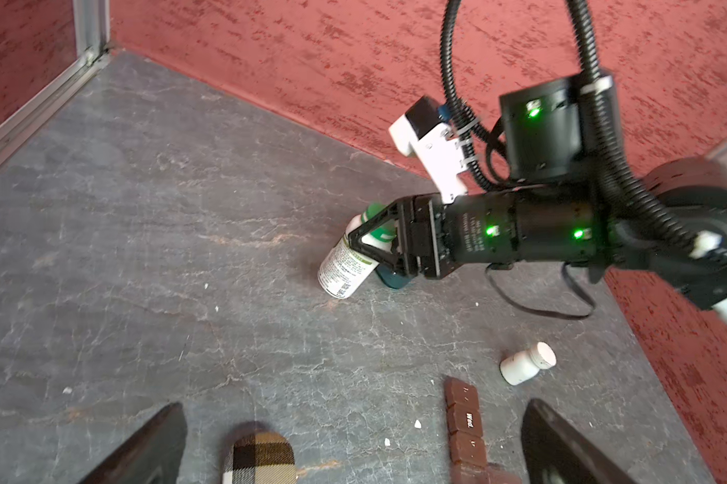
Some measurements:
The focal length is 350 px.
Operator: If you spun the picture half a turn, which of the green-capped white bottle @ (x=342, y=265) or the brown pill-box strip @ (x=467, y=443) would sit lower in the frame?
(a) the green-capped white bottle
(b) the brown pill-box strip
Robot: a
Operator: If a robot mixed up left and right and fetched what it thought was the right one of the brown pill-box strip @ (x=467, y=443) and the green-capped white bottle @ (x=342, y=265) in this image, which would it bring, the brown pill-box strip @ (x=467, y=443) or the green-capped white bottle @ (x=342, y=265)?
(a) the brown pill-box strip
(b) the green-capped white bottle
Robot: b
Operator: If the brown pill-box strip @ (x=467, y=443) and the green-capped white bottle @ (x=342, y=265) swapped places, would the brown pill-box strip @ (x=467, y=443) end up farther left in the picture?
(a) yes
(b) no
Robot: a
